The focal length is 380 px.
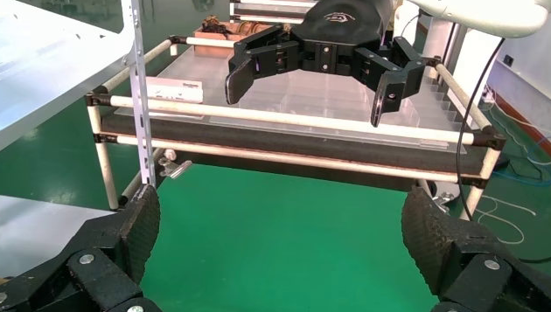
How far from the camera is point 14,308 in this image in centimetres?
8.5

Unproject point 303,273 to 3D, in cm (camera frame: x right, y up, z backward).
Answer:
(4.8, -19.9, -63.2)

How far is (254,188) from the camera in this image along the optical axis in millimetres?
835

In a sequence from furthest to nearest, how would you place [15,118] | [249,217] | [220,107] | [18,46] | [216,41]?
[216,41], [220,107], [249,217], [18,46], [15,118]

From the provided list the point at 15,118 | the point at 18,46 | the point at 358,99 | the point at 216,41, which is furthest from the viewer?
the point at 216,41

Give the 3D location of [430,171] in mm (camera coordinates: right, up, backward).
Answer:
(421, -44, -1047)

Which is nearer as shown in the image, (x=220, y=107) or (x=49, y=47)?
(x=49, y=47)

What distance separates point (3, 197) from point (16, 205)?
0.059 m

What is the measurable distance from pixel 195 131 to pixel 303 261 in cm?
62.0

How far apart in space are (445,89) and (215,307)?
1.204 metres

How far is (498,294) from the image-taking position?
0.093m

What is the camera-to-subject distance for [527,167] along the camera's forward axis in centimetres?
261.2

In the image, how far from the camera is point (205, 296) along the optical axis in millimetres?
579

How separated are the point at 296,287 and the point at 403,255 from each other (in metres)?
0.212

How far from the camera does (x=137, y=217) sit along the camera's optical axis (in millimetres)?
129

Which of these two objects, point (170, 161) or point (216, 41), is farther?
point (216, 41)

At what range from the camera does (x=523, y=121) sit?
9.818ft

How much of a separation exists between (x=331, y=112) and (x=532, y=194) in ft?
5.905

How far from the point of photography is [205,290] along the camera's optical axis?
59.0cm

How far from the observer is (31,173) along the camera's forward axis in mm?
2116

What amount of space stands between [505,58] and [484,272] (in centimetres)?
380.9

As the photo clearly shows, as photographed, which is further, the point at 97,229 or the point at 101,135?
the point at 101,135

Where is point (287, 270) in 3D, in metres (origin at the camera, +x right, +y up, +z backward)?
(0.020, -0.195, -0.638)
